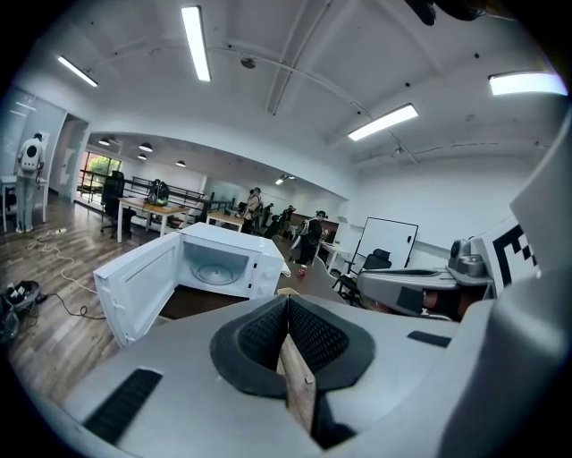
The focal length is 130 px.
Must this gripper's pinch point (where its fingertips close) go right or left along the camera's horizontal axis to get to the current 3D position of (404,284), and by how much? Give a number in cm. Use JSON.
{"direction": "right", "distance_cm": 9.5}

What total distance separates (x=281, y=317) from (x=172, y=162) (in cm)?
597.4

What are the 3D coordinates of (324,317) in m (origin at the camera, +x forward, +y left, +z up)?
(0.069, -0.022, -0.052)

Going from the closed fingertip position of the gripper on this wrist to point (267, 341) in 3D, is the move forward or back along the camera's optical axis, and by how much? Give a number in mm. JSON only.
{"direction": "back", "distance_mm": 35}

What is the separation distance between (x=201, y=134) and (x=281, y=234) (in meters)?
4.47

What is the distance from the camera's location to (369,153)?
2.88 metres

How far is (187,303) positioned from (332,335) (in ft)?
1.97

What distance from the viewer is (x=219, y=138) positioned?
95.80 inches

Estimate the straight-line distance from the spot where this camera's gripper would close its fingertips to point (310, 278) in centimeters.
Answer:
103.9

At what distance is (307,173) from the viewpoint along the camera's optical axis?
10.357ft

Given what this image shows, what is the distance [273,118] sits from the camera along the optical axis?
2.66 m

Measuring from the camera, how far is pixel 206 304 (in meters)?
0.46

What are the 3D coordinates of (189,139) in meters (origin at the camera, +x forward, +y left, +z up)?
(2.235, 2.113, 1.912)

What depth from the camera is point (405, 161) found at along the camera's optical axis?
2295 mm

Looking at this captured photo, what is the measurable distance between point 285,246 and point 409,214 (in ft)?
12.21

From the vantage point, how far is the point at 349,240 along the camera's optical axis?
3.50m

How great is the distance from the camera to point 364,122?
2034 millimetres

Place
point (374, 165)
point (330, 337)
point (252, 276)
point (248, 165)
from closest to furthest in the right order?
point (330, 337), point (252, 276), point (374, 165), point (248, 165)

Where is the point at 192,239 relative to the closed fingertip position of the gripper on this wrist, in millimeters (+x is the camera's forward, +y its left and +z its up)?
(356, 376, 10)

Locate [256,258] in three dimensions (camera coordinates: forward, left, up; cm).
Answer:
(55.5, 12.6, -12.6)

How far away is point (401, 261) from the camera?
2.01 metres

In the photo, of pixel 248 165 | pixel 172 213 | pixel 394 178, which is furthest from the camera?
pixel 248 165

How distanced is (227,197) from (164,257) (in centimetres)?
495.9

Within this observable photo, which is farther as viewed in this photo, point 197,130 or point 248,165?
point 248,165

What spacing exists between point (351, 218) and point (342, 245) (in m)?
0.80

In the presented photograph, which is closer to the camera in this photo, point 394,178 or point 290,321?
point 290,321

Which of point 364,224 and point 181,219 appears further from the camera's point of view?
point 364,224
